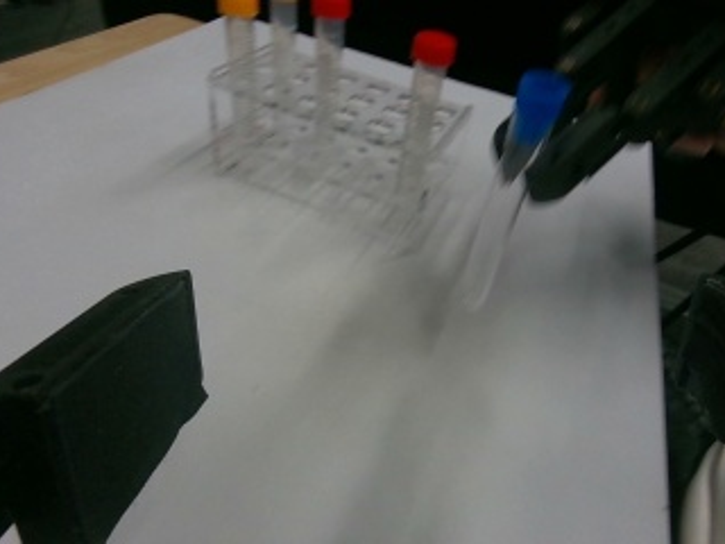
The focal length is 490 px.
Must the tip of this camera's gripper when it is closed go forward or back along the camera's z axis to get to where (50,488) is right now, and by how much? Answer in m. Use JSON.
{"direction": "back", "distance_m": 0.054}

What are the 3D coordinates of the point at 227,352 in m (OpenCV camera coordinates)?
(-0.067, 0.040, 0.250)

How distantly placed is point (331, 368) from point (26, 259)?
0.592 feet

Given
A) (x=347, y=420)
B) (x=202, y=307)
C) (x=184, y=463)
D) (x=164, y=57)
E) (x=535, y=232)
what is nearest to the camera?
(x=184, y=463)

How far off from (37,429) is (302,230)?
0.273 meters

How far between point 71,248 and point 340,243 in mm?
155

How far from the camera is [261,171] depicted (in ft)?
1.120

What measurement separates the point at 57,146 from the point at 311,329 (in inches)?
9.58

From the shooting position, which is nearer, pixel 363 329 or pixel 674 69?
pixel 674 69

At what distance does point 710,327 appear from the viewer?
7.5 centimetres

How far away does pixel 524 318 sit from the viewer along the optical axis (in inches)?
11.41

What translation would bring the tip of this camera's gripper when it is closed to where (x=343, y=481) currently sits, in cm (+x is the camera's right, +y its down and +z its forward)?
(-2.4, 8.1, 9.6)

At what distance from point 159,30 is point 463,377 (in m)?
0.549

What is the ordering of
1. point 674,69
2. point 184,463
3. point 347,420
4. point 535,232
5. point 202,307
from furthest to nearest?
point 535,232 → point 202,307 → point 347,420 → point 184,463 → point 674,69

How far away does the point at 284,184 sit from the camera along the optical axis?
0.339m

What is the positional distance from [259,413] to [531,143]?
0.537 ft

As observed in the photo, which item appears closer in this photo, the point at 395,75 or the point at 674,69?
the point at 674,69

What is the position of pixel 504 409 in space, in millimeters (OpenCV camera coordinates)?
(71, 69, 243)

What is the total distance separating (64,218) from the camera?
307mm

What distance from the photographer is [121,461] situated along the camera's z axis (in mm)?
68

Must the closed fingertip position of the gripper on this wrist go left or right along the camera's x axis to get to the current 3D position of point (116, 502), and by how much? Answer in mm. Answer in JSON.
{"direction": "left", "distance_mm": 49}

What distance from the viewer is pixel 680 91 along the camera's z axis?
0.170 metres

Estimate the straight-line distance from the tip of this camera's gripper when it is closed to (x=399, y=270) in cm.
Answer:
19.6

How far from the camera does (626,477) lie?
22.3 centimetres

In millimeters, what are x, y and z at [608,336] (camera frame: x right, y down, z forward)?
(148, 39, 287)

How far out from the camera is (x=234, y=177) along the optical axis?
0.357 meters
